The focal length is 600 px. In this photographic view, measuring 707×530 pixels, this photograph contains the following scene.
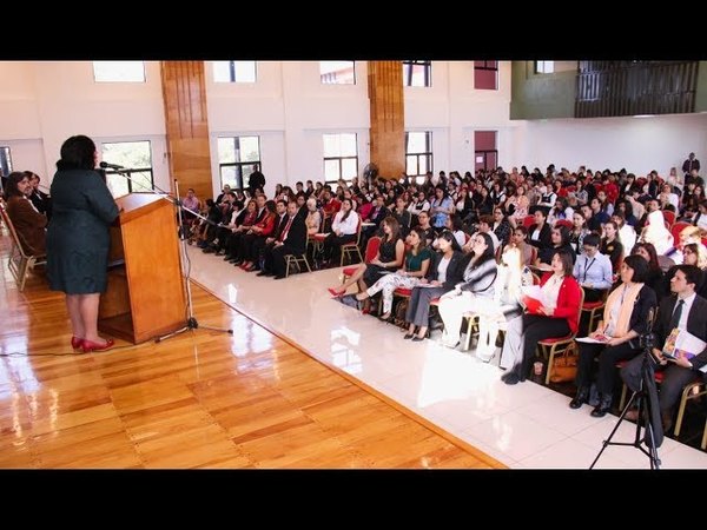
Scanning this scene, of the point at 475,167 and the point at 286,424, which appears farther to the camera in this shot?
the point at 475,167

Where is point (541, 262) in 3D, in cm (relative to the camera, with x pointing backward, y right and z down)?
(-679, 213, -3)

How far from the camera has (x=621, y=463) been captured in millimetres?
3465

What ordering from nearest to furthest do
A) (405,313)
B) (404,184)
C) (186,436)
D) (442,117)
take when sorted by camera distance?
(186,436), (405,313), (404,184), (442,117)

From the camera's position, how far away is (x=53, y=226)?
4223 mm

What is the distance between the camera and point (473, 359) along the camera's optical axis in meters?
5.13

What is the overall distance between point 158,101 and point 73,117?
1799 mm

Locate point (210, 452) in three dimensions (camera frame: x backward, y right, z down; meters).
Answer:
(-3.19, -0.76, 1.00)

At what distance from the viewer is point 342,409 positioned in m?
3.70

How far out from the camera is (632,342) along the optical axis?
4.12 m

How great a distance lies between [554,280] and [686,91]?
12384 mm

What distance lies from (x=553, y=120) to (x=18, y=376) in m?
17.7

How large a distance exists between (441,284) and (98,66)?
10.0 meters

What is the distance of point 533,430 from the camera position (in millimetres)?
3855

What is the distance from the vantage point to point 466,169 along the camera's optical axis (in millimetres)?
18266

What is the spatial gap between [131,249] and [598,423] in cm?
350

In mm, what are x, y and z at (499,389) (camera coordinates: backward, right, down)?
(-4539, 1104, 943)

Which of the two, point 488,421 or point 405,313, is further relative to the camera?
point 405,313

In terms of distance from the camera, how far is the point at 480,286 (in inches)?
216

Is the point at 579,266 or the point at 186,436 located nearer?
the point at 186,436

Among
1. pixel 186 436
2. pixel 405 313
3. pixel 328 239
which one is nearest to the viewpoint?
pixel 186 436

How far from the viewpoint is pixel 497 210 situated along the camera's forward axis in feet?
25.6

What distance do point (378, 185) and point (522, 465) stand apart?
10873 millimetres
